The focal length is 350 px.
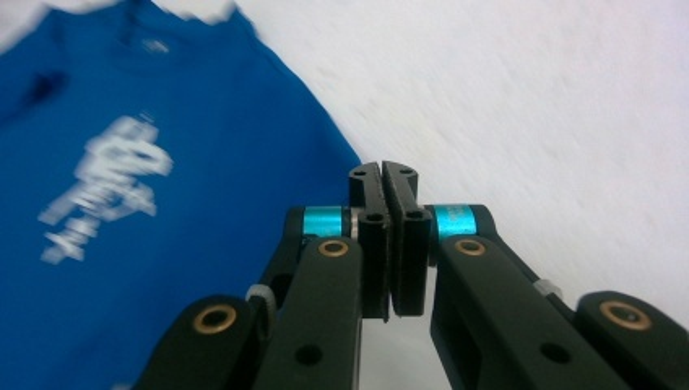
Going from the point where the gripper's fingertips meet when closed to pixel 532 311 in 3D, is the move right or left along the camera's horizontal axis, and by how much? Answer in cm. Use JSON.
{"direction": "right", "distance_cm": 2.0}

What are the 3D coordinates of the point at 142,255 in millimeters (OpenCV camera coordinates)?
(-91, 28, 159)

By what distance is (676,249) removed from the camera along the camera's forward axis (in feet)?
0.403

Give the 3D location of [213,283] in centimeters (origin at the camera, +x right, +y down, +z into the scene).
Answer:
(-5.4, 3.7, 14.7)

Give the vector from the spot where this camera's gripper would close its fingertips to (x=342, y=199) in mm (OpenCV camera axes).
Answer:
(-10, -4, 51)

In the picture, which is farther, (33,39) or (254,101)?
(33,39)

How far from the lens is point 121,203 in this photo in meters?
0.177

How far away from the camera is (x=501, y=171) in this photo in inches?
6.07

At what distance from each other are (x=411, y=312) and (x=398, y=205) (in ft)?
0.091

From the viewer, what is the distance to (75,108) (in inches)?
8.89

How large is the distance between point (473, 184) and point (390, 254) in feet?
0.271

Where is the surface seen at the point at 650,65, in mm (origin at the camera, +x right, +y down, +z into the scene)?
(141, -59, 162)

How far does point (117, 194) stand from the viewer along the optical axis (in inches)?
7.12

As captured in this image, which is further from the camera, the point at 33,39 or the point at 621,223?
the point at 33,39

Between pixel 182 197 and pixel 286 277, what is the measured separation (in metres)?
0.120

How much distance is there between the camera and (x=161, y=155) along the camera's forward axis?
190 millimetres

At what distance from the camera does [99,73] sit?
24.1cm

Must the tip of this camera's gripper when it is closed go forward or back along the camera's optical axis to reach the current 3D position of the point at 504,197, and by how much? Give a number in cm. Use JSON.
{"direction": "forward", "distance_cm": 3.6}

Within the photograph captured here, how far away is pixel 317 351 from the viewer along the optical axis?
0.049 meters

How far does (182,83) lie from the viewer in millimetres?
221

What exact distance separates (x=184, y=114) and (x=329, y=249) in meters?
0.168

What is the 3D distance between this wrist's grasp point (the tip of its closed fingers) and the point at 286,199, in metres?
0.068

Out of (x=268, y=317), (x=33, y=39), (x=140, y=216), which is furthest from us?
(x=33, y=39)

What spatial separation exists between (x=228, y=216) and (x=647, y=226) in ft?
0.559

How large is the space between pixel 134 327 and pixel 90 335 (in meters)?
0.020

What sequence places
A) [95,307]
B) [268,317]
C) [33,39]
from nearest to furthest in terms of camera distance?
[268,317], [95,307], [33,39]

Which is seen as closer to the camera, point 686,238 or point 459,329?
point 459,329
